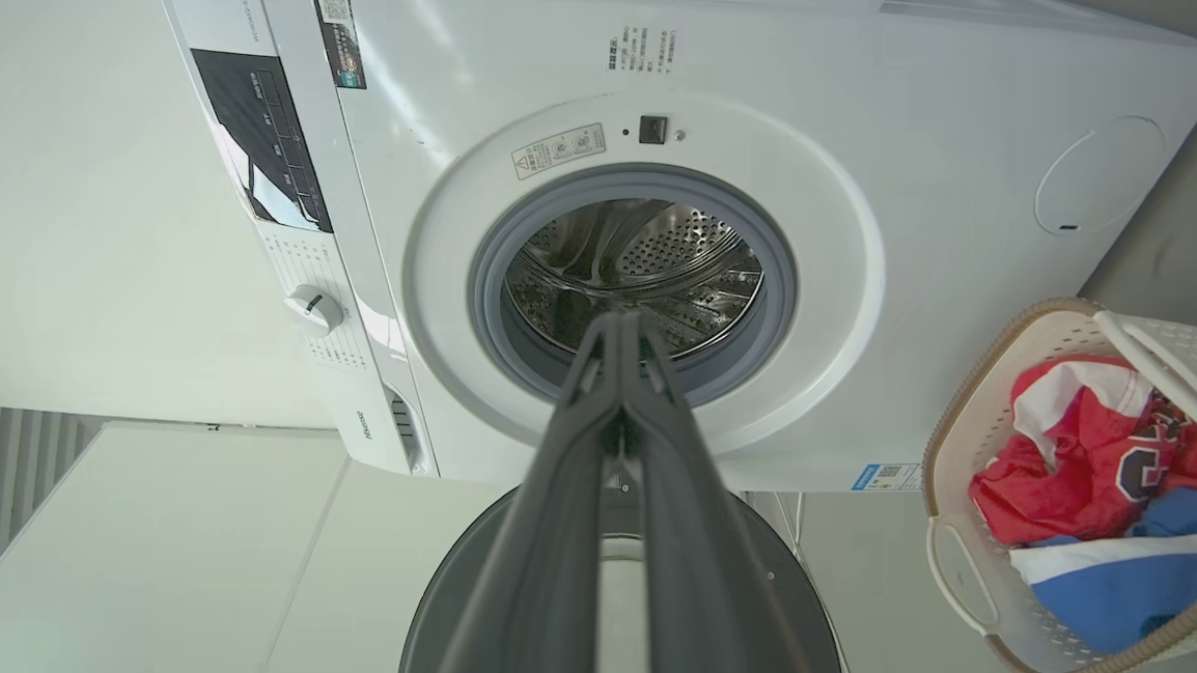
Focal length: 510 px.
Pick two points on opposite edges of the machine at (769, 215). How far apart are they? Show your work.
True size ≈ 81.1 cm
Endpoints: (249, 202), (1126, 224)
Size in pixels = √((1126 - 249)² + (224 - 202)²) = 877 px
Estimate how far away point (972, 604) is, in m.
0.47
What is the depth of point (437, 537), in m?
1.27
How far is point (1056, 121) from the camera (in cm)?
39.7
